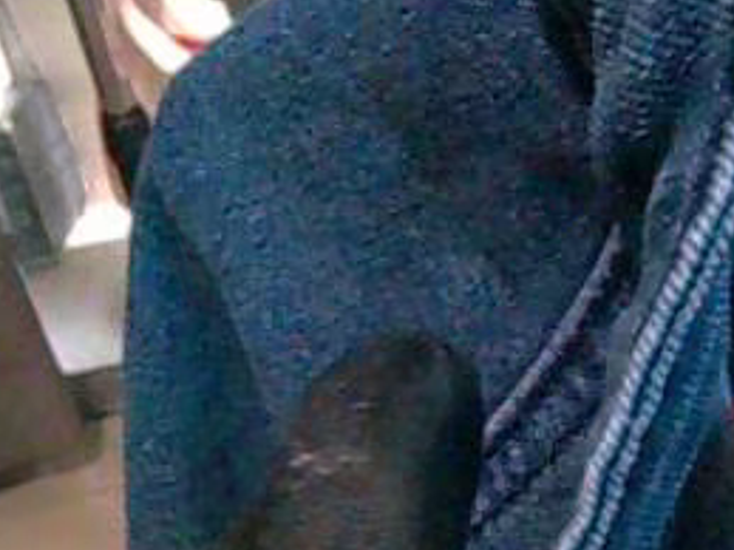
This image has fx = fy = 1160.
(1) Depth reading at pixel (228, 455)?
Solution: 5.7 inches.
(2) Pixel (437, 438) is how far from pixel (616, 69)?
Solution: 1.3 inches.
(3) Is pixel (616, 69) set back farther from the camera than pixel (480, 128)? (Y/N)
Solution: N.
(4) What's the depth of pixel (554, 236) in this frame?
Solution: 4.4 inches.
